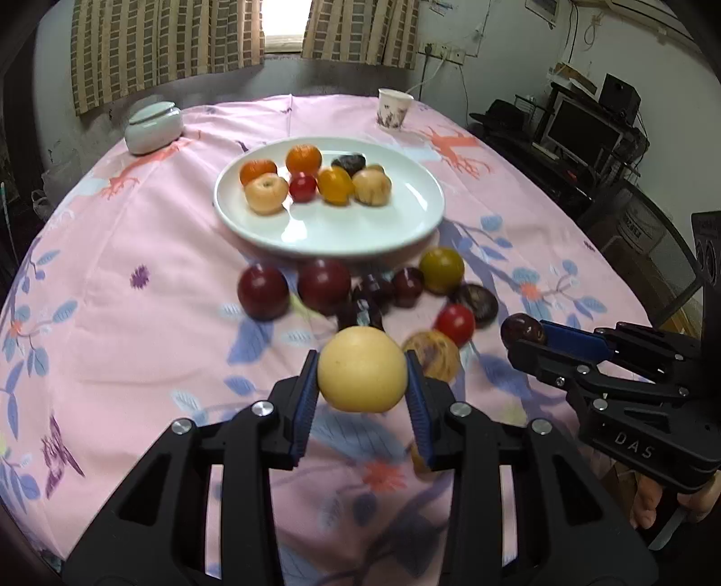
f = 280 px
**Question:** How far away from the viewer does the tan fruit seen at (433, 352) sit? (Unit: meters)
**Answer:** 0.164

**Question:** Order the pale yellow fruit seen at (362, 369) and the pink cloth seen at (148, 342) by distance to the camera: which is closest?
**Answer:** pale yellow fruit

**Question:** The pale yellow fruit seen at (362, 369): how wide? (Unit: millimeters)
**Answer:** 35

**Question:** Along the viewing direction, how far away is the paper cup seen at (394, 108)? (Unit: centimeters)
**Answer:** 46.6

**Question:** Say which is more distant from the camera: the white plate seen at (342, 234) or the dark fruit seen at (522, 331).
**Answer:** white plate

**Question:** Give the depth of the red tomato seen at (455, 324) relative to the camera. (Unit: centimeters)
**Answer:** 19.1

